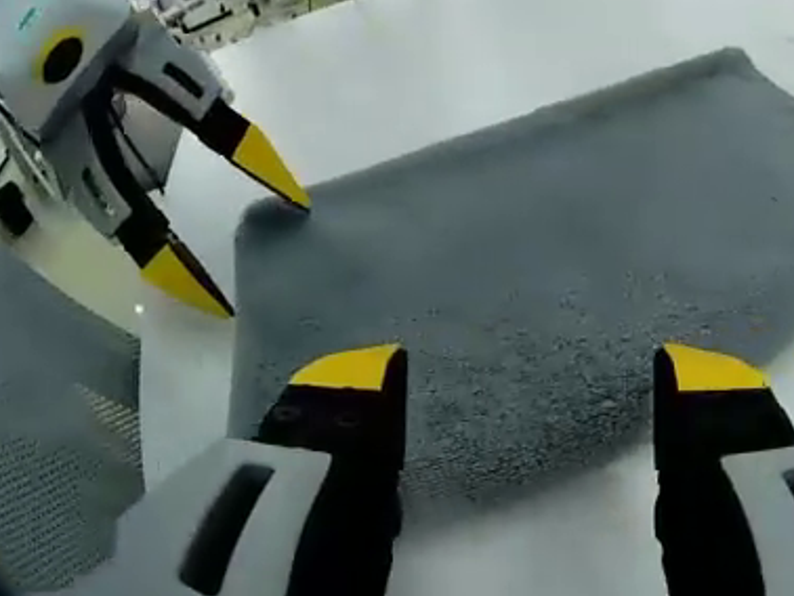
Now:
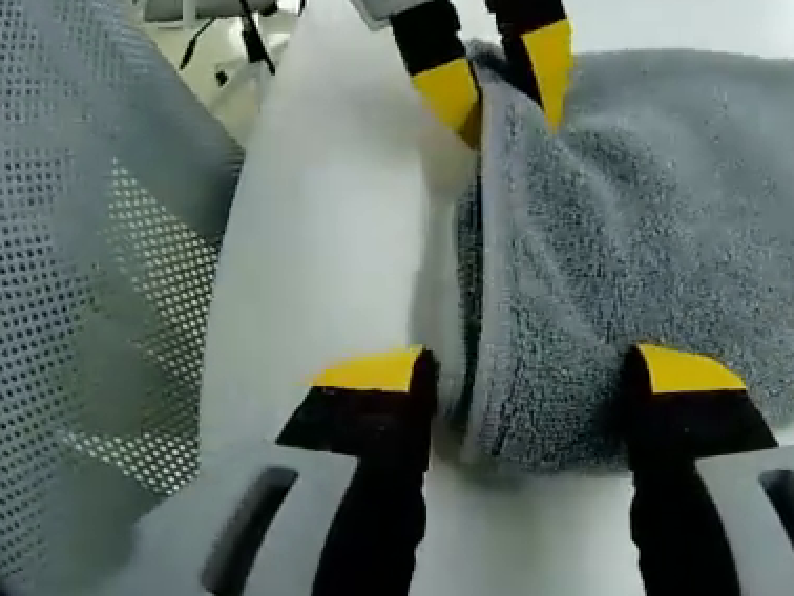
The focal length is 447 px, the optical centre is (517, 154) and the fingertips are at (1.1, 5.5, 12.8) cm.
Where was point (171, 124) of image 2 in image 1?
[80, 333]
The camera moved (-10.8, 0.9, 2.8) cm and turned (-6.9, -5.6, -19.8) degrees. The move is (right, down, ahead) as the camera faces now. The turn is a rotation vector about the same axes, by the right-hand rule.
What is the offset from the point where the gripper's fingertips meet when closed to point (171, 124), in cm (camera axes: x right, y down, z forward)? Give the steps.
In image 1: (80, 333)
Lens distortion: too large to triangulate
Estimated depth: about 14.8 cm
Right of the camera: about -14.8 cm
Down from the camera: about -1.3 cm
Offset = (right, down, depth) - fingertips = (-14.8, -1.3, 14.8) - (1.1, 5.5, 12.8) = (-15.9, -6.8, 2.0) cm
Between the fingers? no
